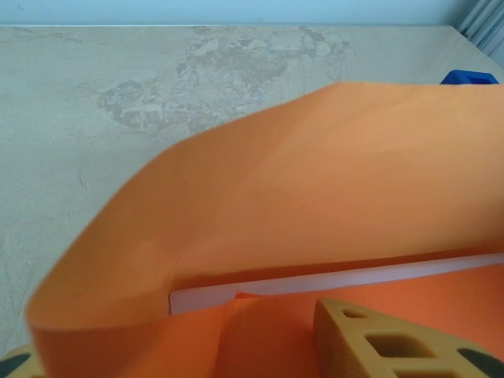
How long is a straight line from the fingertips to the blue tape dispenser at (469, 77)? [cm] Roughly is fine. Return JSON.
=> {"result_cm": 42}
